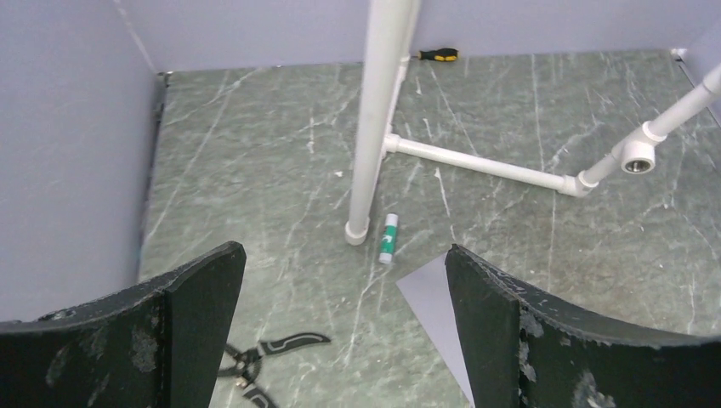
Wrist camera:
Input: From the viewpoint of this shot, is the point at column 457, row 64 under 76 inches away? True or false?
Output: True
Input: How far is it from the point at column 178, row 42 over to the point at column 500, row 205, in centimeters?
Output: About 67.7 centimeters
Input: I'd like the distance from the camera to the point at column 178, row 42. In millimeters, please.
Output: About 700 millimeters
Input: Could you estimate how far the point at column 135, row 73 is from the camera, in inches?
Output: About 26.3 inches
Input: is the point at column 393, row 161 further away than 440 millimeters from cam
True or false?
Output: True
